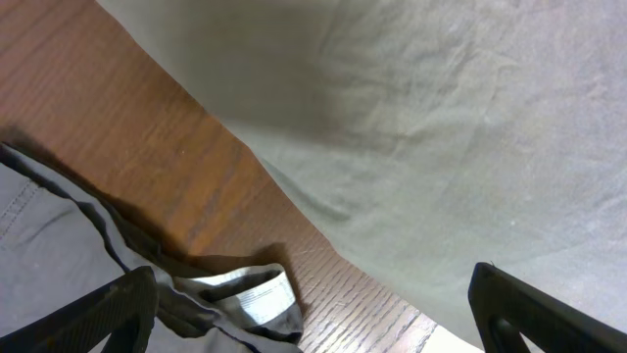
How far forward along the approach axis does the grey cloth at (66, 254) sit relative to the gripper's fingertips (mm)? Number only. 123
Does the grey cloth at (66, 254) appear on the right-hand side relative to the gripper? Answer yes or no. No.
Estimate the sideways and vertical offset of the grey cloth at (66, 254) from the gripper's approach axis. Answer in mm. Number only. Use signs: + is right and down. [-190, 86]
